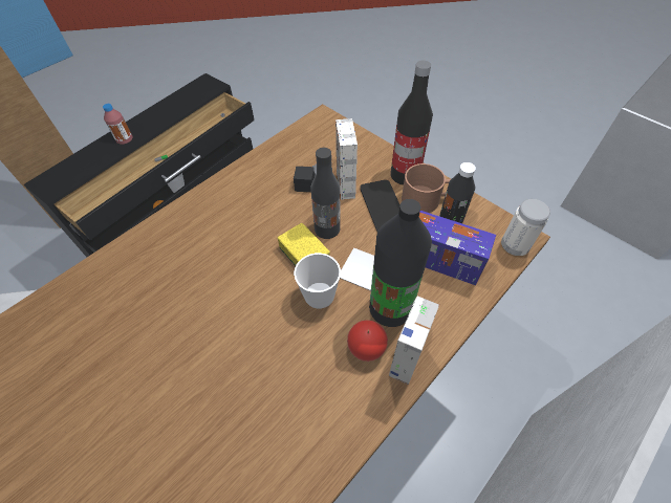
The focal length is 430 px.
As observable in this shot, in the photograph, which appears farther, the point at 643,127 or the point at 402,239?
the point at 643,127

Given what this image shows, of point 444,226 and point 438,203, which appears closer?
point 444,226

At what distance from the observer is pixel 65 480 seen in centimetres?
69.6

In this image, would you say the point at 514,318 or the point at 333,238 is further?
the point at 514,318

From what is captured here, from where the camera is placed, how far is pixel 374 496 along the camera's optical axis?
4.594 feet

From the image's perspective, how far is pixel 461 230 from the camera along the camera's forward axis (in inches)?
33.68

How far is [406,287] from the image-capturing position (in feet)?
2.363

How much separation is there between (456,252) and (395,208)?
8.83 inches

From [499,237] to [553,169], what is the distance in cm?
156.1

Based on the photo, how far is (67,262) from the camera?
195.7 cm

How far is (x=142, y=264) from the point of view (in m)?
0.940

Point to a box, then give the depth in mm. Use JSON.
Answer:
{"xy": [346, 157], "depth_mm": 932}

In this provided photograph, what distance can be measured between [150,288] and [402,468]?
1.054 meters

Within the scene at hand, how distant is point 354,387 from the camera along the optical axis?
77.7 centimetres

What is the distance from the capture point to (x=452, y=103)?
8.519 ft

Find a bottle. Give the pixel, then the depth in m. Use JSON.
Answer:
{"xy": [459, 194], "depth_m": 0.883}

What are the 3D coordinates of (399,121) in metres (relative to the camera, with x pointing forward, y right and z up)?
(0.934, 0.142, 0.287)

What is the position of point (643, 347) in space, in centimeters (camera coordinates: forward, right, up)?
(90.1, 65.1, -20.3)

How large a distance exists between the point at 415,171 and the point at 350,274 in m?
0.305

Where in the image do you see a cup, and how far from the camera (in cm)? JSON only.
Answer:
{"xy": [318, 279], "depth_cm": 89.3}
